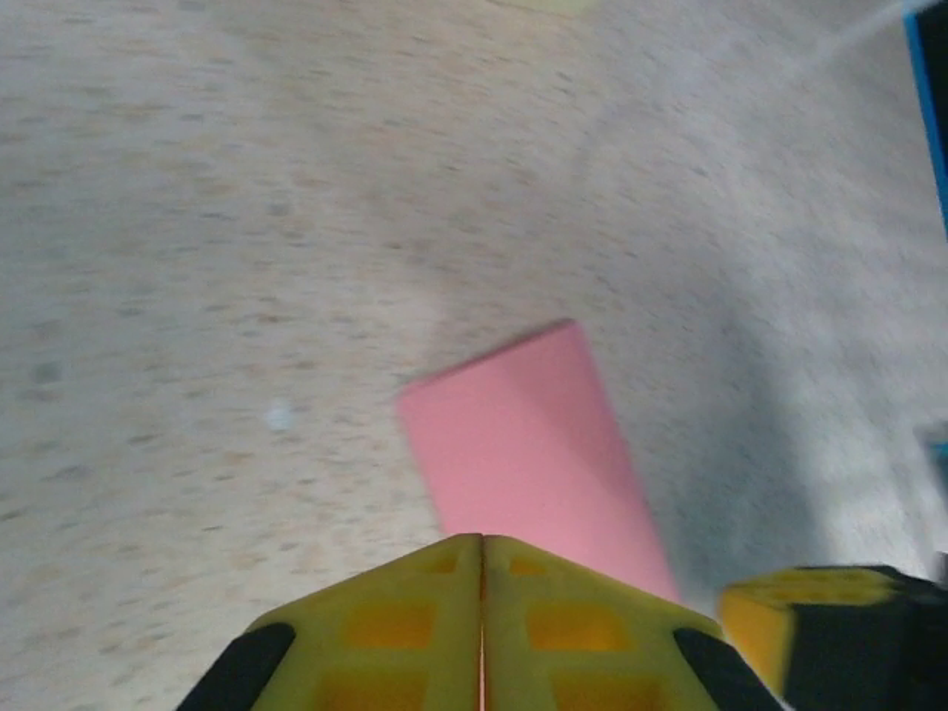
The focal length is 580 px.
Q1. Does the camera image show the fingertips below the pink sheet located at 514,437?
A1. yes

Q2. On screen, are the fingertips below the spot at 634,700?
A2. no

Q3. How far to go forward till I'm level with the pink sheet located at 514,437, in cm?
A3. approx. 12.9 centimetres

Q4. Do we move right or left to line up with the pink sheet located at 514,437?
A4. right

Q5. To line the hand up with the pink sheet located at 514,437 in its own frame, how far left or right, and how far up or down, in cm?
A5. right by 1.3 centimetres, down by 6.5 centimetres

